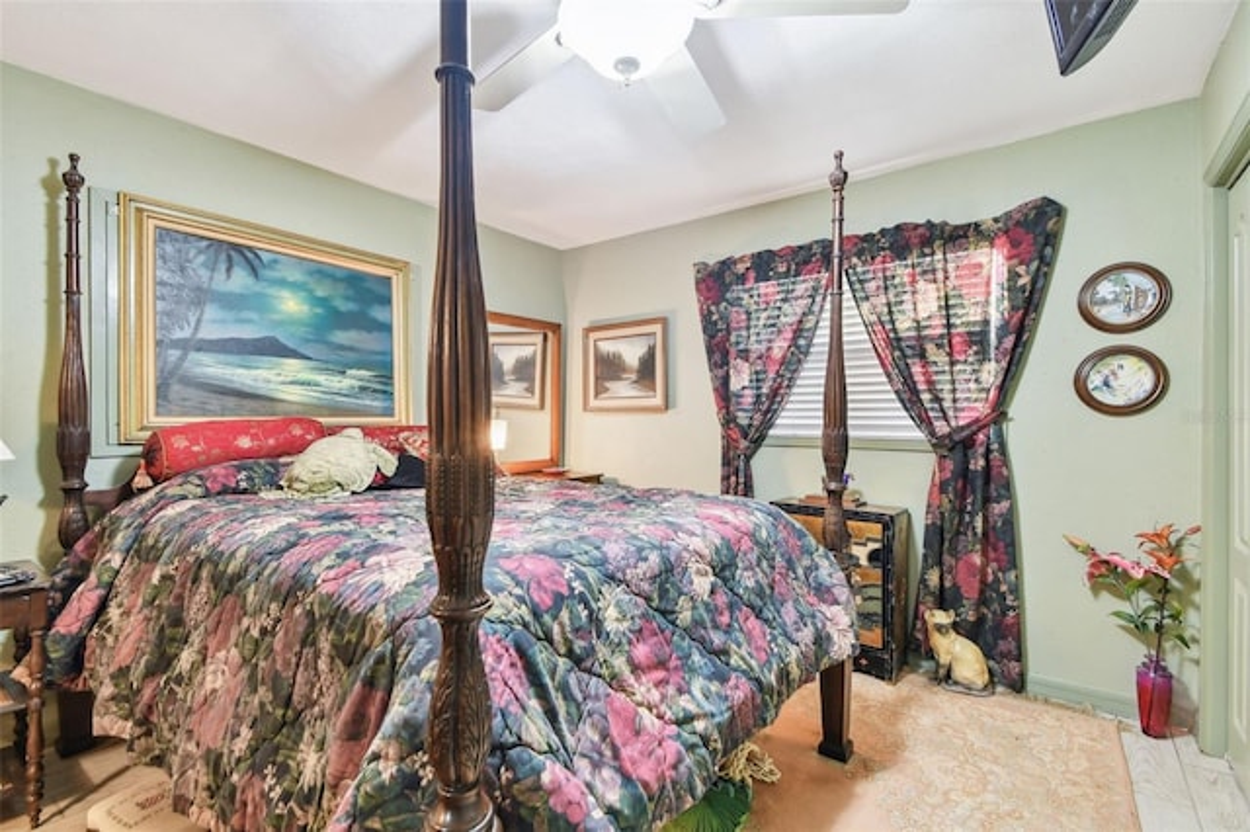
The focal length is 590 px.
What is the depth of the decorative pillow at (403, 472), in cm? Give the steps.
Endpoints: (372, 485), (424, 485)
Physical size ≈ 25.3 cm
Size in pixels = 424 − 372 = 52 px
Distance from the camera = focal length × physical size / size in pixels = 590 × 25.3 / 52 = 287.1 cm
